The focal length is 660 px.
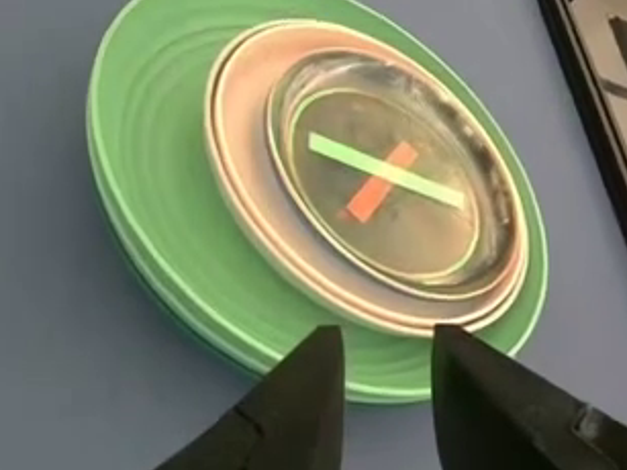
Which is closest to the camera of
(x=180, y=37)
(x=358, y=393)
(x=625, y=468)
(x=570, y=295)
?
(x=625, y=468)

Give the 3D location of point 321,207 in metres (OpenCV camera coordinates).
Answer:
(0.004, -0.013, 0.321)

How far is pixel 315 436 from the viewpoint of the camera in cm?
6.7

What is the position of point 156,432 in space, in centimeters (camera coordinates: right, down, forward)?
(-6.5, 8.2, 27.4)

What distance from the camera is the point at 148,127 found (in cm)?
30.7

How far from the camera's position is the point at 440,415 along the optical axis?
3.88 inches

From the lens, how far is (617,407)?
0.406 metres

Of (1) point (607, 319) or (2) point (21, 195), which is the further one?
(1) point (607, 319)

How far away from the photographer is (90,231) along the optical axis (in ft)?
1.004

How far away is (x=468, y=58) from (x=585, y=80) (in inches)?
4.59

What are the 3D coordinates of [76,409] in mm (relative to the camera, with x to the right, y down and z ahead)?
(-95, 70, 264)

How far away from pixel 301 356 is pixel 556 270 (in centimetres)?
39.2

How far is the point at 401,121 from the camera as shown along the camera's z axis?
1.259 feet

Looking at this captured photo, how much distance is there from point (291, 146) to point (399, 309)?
99 mm

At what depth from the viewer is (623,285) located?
0.472 meters

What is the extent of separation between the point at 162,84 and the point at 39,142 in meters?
0.065

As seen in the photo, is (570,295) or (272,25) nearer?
(272,25)

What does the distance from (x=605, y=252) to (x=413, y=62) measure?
208mm

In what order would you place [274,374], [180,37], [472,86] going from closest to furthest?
[274,374], [180,37], [472,86]

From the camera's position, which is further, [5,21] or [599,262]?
[599,262]

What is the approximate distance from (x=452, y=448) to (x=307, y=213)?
21.8 cm

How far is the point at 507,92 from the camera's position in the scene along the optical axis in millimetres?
526

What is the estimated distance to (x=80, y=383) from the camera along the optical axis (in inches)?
10.65
